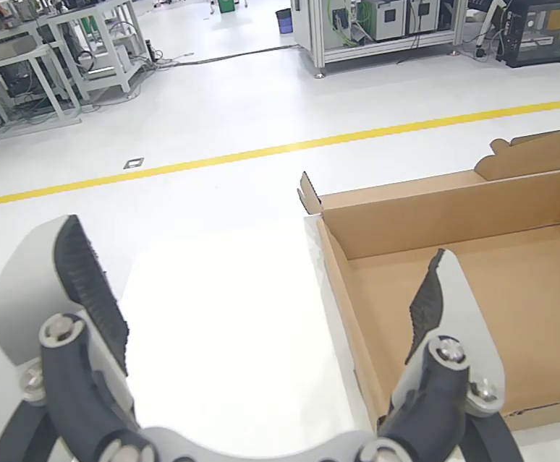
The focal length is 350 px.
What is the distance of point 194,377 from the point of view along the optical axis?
0.326 meters

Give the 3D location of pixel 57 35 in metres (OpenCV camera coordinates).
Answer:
(-2.070, -1.834, 3.011)

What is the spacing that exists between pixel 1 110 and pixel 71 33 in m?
1.093

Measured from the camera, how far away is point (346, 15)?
2823mm

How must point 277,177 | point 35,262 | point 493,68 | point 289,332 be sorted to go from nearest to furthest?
point 35,262 < point 289,332 < point 277,177 < point 493,68

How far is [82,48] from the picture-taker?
3.367 metres

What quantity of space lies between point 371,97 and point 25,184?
253.4 cm

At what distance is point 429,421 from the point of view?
0.068 m

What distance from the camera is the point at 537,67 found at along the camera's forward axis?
252.4 centimetres

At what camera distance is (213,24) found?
4.844 m

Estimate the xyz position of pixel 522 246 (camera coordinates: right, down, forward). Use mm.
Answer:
(269, 17, 395)

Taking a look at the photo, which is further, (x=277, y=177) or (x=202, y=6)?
(x=202, y=6)

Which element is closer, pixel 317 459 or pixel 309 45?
pixel 317 459

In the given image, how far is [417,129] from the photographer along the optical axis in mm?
2071

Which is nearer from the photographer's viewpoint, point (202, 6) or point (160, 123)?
point (160, 123)

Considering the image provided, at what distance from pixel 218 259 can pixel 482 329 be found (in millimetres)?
379

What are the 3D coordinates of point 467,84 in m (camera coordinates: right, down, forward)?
(1.292, -1.010, 2.444)

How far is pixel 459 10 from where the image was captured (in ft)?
9.448

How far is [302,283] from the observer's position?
0.405 metres

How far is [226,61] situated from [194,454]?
4.117 m

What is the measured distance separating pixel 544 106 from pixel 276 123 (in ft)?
5.339

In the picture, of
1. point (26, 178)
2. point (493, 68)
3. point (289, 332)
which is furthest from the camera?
point (493, 68)

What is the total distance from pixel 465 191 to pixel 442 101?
2243mm
